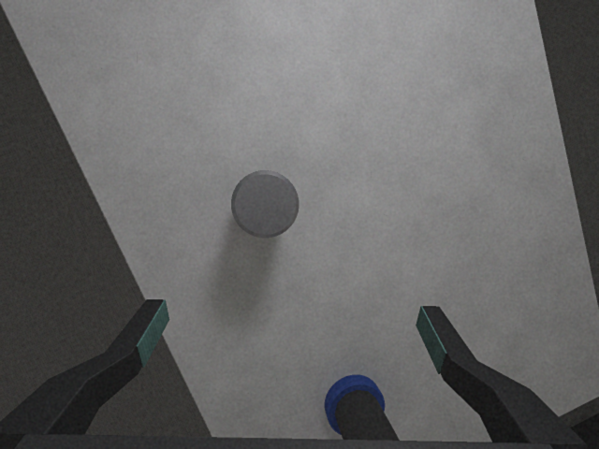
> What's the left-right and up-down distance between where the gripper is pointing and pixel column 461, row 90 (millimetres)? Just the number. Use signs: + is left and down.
[-234, -73]
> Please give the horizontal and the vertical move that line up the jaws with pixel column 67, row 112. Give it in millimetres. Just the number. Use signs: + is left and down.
[275, -52]
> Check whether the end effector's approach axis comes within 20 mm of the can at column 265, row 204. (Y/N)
N
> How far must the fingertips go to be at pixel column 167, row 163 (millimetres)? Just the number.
327
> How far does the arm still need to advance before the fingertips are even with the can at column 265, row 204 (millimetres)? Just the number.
169
